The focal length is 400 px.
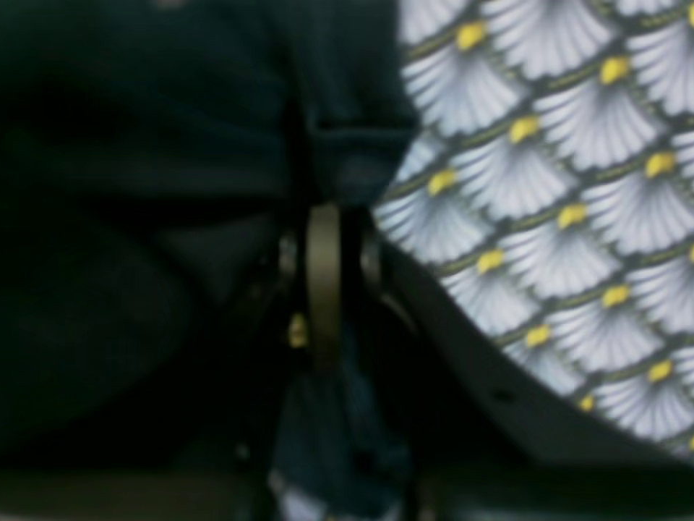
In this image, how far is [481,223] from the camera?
0.117 meters

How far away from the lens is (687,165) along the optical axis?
0.110 metres

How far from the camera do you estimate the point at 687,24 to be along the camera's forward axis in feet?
0.329

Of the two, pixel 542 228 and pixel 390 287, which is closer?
pixel 390 287

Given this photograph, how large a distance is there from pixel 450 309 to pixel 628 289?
0.079 m

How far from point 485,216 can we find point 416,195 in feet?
0.069

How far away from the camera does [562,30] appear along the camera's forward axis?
0.102m

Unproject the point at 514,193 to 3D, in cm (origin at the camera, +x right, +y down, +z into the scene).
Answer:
(4.8, -1.9, 11.4)

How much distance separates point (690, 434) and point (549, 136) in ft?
0.373

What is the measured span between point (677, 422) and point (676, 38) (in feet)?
0.388

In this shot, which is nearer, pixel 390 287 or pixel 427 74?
pixel 390 287

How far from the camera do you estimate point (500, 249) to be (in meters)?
0.119

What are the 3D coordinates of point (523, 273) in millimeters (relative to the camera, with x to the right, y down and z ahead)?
(53, 4, 120)

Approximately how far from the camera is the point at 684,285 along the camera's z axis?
0.119 m

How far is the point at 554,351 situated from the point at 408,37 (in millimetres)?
103

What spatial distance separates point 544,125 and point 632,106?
0.076ft

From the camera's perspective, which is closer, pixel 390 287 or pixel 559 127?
pixel 390 287

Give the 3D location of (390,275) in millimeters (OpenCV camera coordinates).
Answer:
(9, 3, 86)

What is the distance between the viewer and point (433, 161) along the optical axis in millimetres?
113

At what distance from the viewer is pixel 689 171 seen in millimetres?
110

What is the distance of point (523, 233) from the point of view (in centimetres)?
11.7
